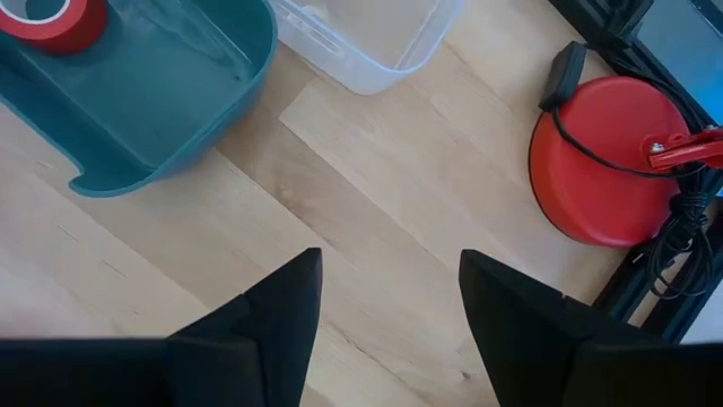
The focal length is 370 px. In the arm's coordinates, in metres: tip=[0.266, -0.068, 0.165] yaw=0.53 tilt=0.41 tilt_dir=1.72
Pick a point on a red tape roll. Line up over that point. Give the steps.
Red tape roll: pixel (69, 32)
Spot straight below the gripper: (336, 230)
Gap right in the picture ≈ -0.176 m
Gap up in the picture ≈ 0.130 m
Picture right, in the arm's axes = (cos(yaw), sin(yaw)) = (cos(0.53), sin(0.53)) = (0.863, 0.506)
Picture up, in the arm's axes = (-sin(yaw), cos(yaw)) = (-0.506, 0.863)
Move = gap right × picture right + gap up × picture up = -0.176 × (0.863, 0.506) + 0.130 × (-0.506, 0.863) = (-0.218, 0.023) m
New position = tip + move = (0.266, -0.068) + (-0.218, 0.023) = (0.048, -0.045) m
Length of the move = √((-0.218)² + 0.023²) = 0.219 m
Already lined up (within 0.02 m)? 0.219 ≥ 0.02, so no
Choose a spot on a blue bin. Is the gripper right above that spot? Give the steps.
Blue bin: pixel (133, 103)
Spot straight below the gripper: (336, 230)
Gap right in the picture ≈ -0.147 m
Gap up in the picture ≈ 0.092 m
Picture right, in the arm's axes = (cos(yaw), sin(yaw)) = (cos(0.53), sin(0.53)) = (0.863, 0.506)
Picture up, in the arm's axes = (-sin(yaw), cos(yaw)) = (-0.506, 0.863)
Move = gap right × picture right + gap up × picture up = -0.147 × (0.863, 0.506) + 0.092 × (-0.506, 0.863) = (-0.173, 0.005) m
New position = tip + move = (0.266, -0.068) + (-0.173, 0.005) = (0.093, -0.063) m
Length of the move = √((-0.173)² + 0.005²) = 0.173 m
Lined up (within 0.02 m)? 0.173 ≥ 0.02, so no
